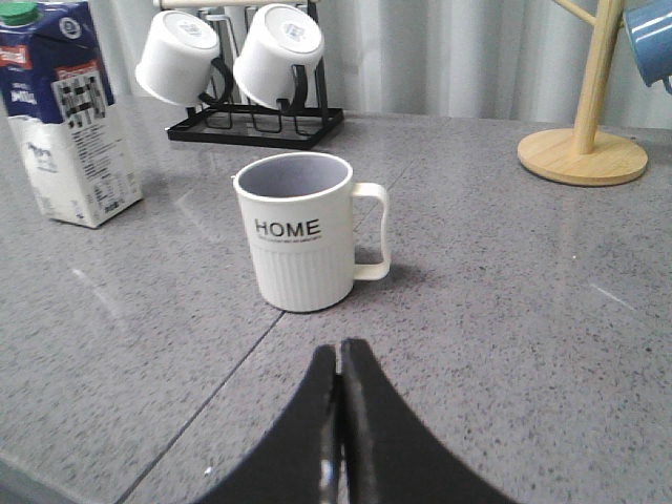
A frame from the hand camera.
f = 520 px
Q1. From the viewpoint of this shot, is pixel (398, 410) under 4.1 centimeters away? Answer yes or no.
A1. no

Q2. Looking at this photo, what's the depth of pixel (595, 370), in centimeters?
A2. 31.3 centimeters

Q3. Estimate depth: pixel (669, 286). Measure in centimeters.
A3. 37.5 centimeters

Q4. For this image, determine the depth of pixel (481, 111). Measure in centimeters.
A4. 74.0 centimeters

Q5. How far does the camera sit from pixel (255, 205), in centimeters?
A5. 33.2 centimeters

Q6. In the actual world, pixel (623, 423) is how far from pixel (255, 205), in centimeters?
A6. 24.4 centimeters

